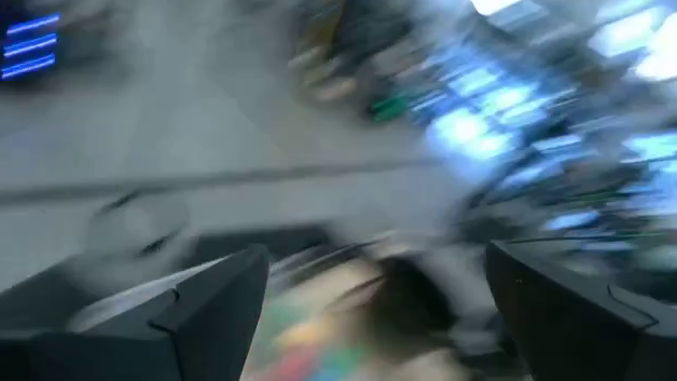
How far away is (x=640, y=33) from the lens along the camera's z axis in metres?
2.973

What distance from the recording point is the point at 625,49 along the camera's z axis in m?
3.019

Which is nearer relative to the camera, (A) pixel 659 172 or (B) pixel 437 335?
(B) pixel 437 335

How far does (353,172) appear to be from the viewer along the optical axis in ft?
9.721

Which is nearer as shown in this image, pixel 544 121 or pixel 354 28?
pixel 544 121

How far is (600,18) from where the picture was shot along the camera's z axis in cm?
309.5

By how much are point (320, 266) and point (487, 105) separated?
336.1cm

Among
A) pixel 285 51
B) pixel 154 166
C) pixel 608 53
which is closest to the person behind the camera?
pixel 154 166

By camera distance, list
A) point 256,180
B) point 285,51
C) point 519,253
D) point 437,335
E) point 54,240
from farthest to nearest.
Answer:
point 285,51, point 256,180, point 54,240, point 437,335, point 519,253

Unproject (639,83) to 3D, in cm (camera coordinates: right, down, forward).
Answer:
(260.0, -92.2, 296.0)

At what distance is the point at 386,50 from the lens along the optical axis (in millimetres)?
3700

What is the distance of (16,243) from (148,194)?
0.530 metres

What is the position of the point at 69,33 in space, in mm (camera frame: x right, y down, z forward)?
(-1640, -953, 2132)

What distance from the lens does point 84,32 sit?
2253mm

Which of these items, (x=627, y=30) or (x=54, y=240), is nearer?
(x=54, y=240)

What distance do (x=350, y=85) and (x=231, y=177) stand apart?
213.9 centimetres

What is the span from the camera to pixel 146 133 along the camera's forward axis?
2.019m

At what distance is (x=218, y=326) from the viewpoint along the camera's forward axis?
0.075m

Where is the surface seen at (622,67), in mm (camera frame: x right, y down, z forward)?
(2506, -1085, 3027)

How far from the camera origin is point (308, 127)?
312.8 cm

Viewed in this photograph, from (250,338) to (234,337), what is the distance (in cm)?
1.1

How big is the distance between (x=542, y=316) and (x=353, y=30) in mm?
4022

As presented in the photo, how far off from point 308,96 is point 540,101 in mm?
2260
